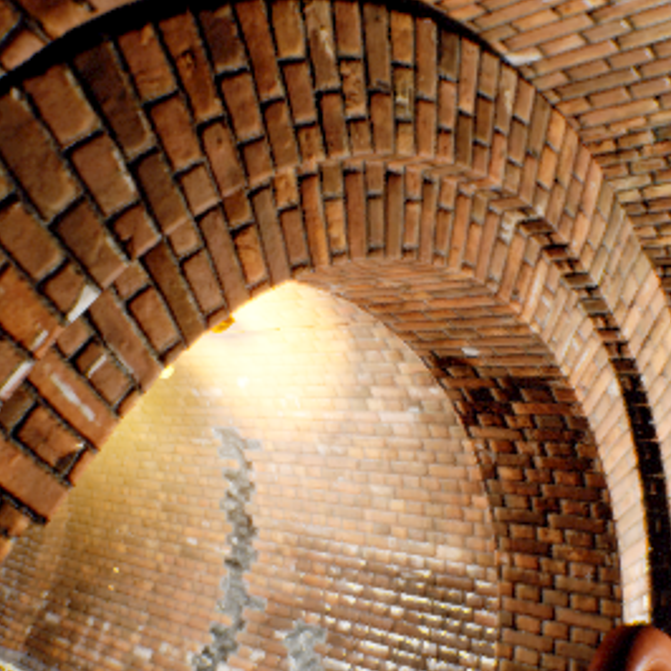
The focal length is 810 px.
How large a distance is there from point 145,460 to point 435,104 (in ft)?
19.0

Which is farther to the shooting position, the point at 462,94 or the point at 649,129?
the point at 649,129

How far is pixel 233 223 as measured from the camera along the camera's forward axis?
2065mm

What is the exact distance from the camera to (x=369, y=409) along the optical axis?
214 inches

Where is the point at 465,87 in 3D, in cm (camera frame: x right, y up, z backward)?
(41, 77, -259)

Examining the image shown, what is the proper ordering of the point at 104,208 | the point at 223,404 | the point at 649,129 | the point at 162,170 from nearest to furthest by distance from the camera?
the point at 104,208 → the point at 162,170 → the point at 649,129 → the point at 223,404

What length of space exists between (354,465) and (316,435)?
381mm

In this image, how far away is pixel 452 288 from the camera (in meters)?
3.03

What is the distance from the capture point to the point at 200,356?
633 cm

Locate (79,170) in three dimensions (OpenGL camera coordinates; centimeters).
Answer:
(-49, 31, -161)

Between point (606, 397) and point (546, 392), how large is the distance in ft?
1.01

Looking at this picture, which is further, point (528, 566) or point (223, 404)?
point (223, 404)

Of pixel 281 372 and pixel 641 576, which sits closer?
pixel 641 576

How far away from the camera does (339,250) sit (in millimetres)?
2371

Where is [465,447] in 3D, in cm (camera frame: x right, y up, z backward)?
(82, -72, -501)

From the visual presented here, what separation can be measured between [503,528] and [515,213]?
1855 mm

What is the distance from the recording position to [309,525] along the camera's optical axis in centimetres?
611

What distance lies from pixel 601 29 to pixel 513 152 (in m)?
0.46

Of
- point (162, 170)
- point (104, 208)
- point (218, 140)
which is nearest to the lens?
point (104, 208)

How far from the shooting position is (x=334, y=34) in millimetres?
2149

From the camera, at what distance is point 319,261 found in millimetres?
2311

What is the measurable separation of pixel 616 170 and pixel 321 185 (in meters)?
1.64

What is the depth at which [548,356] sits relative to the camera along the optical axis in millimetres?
3322
